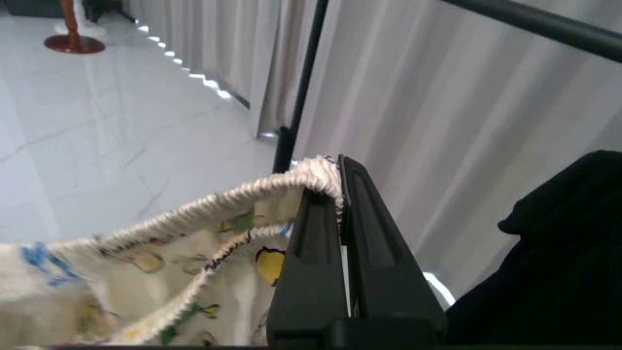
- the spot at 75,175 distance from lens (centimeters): 147.1
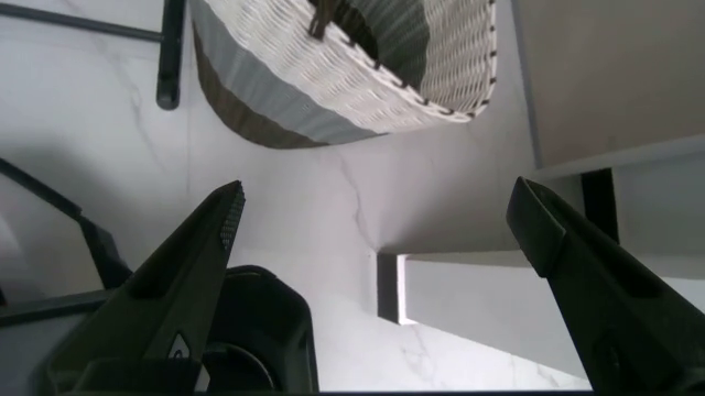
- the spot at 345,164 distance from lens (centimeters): 83.8
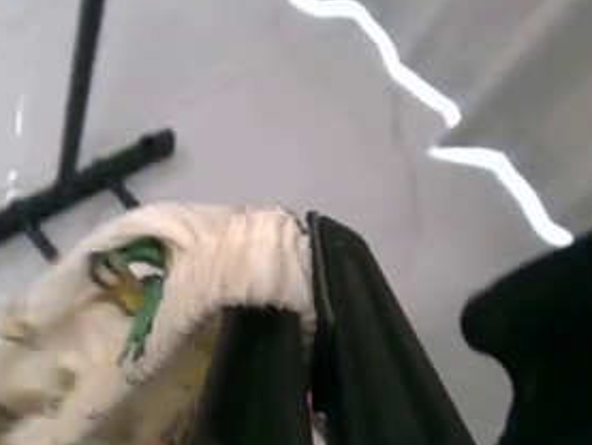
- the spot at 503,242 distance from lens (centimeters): 126.7
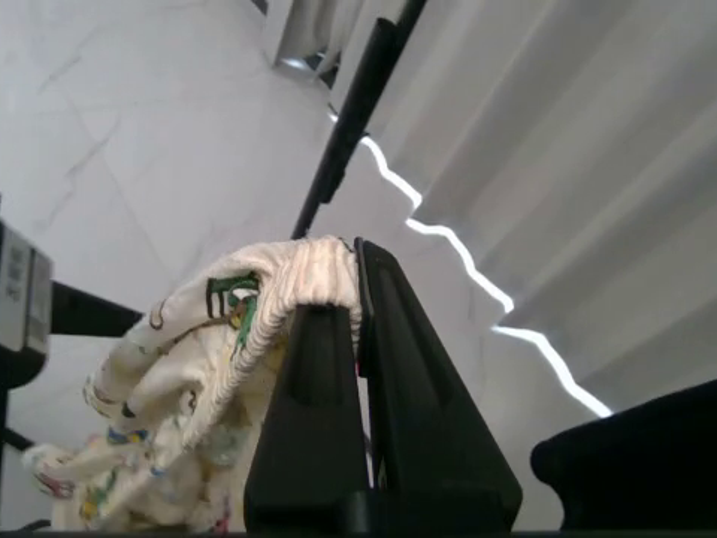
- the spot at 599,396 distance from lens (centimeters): 134.1
